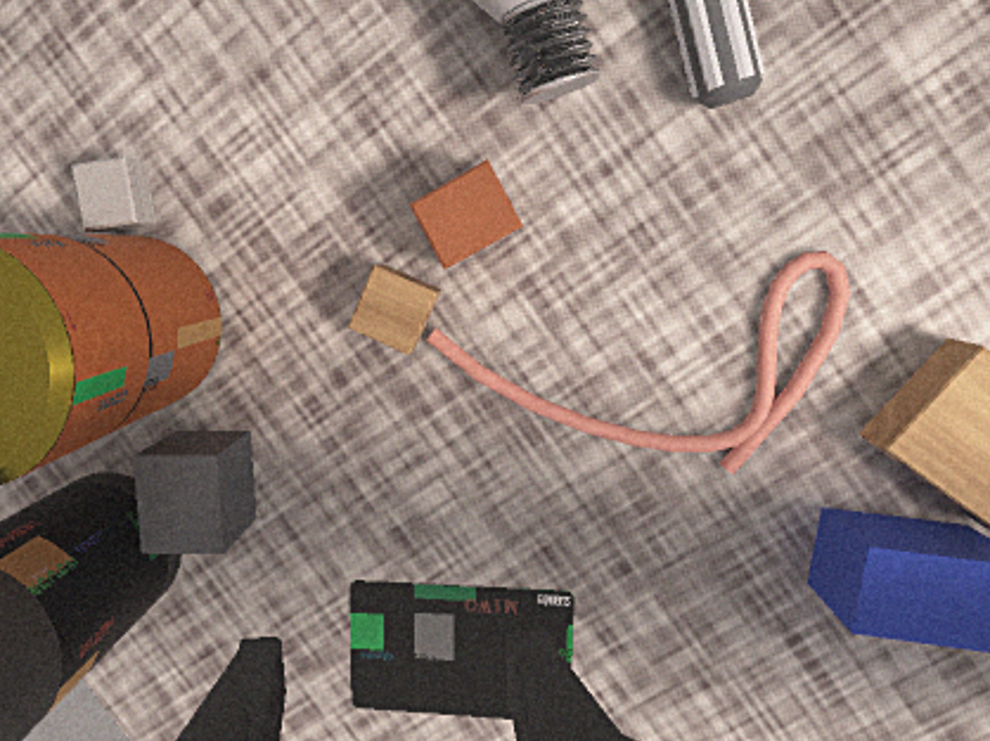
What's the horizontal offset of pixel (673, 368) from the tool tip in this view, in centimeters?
10.2 centimeters right
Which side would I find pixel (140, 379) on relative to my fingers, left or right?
left
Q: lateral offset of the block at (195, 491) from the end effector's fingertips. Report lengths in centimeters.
6.6 centimeters left
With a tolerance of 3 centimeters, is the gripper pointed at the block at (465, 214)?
no
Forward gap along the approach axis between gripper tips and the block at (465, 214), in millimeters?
~156 millimeters
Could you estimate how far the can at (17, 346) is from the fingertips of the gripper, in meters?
~0.122 meters
